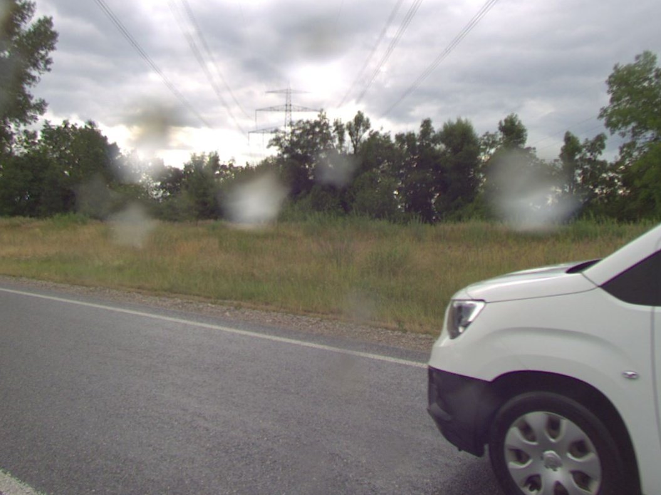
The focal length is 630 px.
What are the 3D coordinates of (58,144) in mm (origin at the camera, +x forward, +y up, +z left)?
(65275, 10782, 29285)

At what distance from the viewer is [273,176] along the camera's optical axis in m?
62.1

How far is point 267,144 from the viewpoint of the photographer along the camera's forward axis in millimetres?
52940

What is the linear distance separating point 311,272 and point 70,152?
2082 inches

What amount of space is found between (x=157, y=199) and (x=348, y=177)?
21139 millimetres

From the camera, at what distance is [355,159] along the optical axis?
53341 millimetres

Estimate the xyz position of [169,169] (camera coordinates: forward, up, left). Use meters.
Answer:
(62.94, 7.72, 16.57)

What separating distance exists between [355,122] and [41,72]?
4520 centimetres

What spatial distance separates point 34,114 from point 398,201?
171 ft

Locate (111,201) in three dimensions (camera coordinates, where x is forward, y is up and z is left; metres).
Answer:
(54.54, 3.98, 19.47)

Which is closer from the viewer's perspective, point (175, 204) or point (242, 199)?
point (175, 204)

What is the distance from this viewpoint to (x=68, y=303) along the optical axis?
9824 mm

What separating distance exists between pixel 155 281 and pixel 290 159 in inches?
1577

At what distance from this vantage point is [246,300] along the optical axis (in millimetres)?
11099

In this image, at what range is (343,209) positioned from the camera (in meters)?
52.3

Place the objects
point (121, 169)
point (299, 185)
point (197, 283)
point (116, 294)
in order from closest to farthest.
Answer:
point (116, 294) < point (197, 283) < point (299, 185) < point (121, 169)

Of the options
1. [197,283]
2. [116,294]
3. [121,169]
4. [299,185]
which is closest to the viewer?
[116,294]

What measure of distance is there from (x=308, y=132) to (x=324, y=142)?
182 cm

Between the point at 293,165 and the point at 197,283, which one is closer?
the point at 197,283

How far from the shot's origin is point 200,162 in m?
64.0

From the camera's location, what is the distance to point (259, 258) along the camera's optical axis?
17263 millimetres

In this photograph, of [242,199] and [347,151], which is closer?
[347,151]

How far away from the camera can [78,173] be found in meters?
59.5
